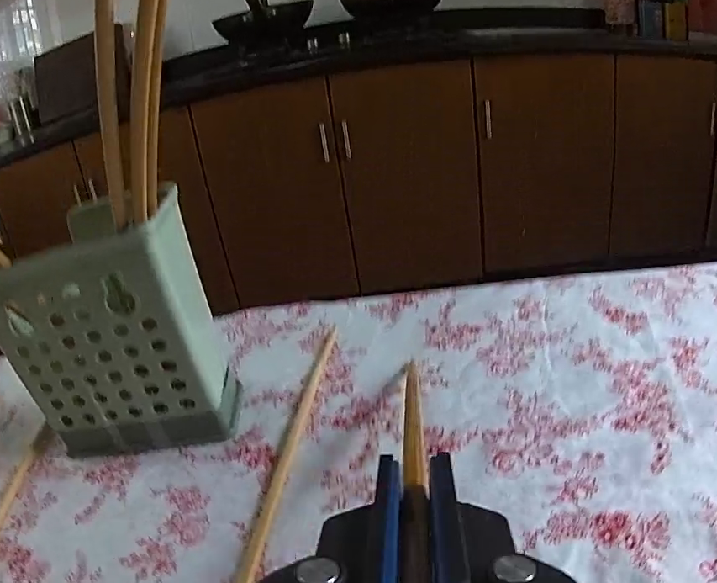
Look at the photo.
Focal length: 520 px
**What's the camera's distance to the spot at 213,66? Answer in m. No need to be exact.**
I'd say 1.7 m.

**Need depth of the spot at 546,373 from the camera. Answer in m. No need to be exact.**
0.3 m, roughly.

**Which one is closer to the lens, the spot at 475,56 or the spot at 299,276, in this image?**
The spot at 475,56 is closest.

